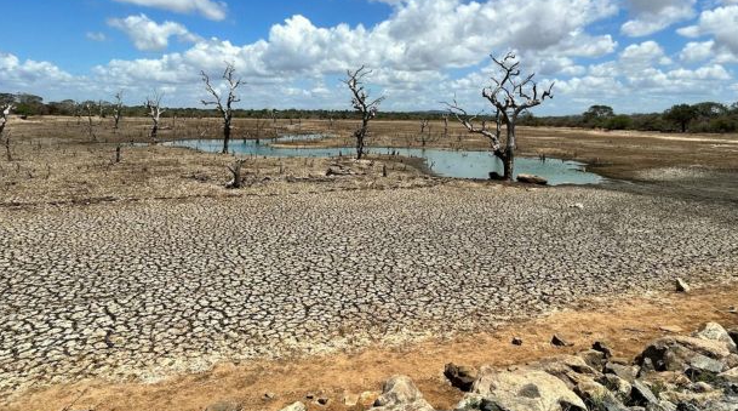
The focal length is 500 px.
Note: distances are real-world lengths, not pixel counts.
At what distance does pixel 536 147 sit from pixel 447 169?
87.4 feet

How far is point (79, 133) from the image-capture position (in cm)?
7091

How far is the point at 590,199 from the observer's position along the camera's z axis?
2758cm

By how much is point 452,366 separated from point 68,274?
1072 centimetres

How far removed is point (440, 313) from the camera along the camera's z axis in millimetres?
12171

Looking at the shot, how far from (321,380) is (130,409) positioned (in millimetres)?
3115

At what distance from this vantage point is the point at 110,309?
1159 cm

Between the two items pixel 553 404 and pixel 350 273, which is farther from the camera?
pixel 350 273

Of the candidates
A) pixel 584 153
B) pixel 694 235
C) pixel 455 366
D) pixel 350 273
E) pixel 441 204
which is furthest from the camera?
pixel 584 153

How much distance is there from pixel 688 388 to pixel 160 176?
3180 centimetres

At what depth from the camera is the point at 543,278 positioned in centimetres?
1468

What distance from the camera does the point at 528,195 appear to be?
94.6 ft

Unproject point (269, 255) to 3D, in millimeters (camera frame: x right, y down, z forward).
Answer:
(-3167, 1549, 16075)

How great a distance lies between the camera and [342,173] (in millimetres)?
36051

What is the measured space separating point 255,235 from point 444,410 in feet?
40.0

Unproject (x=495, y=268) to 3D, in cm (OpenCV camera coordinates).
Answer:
(385, 188, 1542)

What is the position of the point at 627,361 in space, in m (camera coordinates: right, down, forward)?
(4.87, 2.92, 9.70)

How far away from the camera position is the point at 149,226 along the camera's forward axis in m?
19.5

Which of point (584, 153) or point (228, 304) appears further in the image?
point (584, 153)

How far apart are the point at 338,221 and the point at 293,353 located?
11.4 metres

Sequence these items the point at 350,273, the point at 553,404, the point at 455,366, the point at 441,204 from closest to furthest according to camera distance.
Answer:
the point at 553,404 → the point at 455,366 → the point at 350,273 → the point at 441,204

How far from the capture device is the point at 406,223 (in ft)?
69.7
